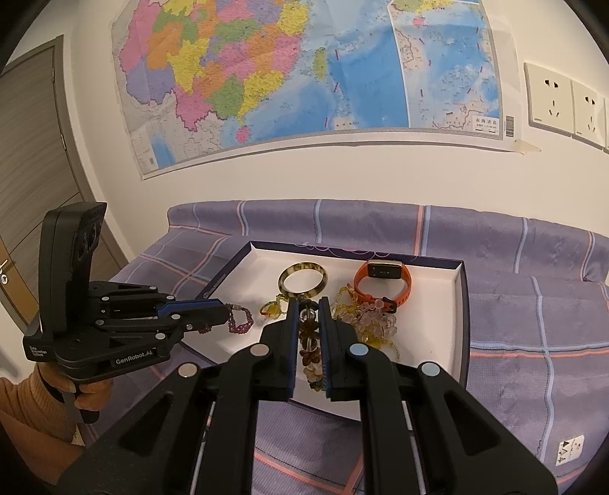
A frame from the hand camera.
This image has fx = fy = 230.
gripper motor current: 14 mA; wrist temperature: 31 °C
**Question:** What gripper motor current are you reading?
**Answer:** 14 mA

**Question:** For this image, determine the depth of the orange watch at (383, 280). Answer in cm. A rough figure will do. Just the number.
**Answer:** 27

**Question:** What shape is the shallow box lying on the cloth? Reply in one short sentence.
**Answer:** The shallow box is rectangular.

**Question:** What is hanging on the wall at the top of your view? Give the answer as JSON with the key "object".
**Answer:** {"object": "map"}

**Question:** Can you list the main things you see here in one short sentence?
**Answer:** I see a wall map, power sockets, a door, a striped cloth, a shallow box of bracelets and a watch, and a hand holding a black gripper.

